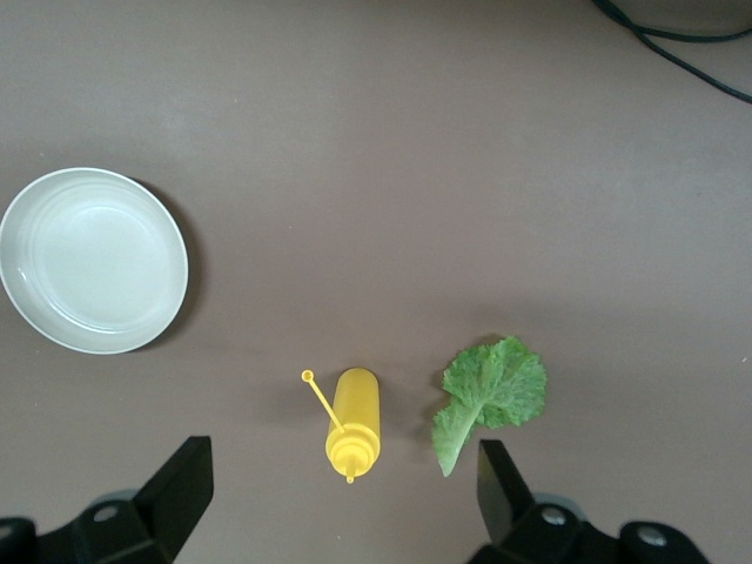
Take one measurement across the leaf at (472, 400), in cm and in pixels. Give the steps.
Real size ≈ 14.2 cm
Edge pixels: (433, 427), (538, 357)
Apparent size = √((538 − 433)² + (427 − 357)²) = 126 px
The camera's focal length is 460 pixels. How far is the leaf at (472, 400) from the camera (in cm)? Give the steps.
Distance = focal length × real size ÷ apparent size = 460 × 14.2 ÷ 126 = 51.8 cm
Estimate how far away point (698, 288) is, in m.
0.513
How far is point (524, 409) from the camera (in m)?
0.519
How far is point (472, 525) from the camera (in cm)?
56.5
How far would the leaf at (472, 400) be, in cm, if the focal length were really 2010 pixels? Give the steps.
Distance = focal length × real size ÷ apparent size = 2010 × 14.2 ÷ 126 = 226.5 cm
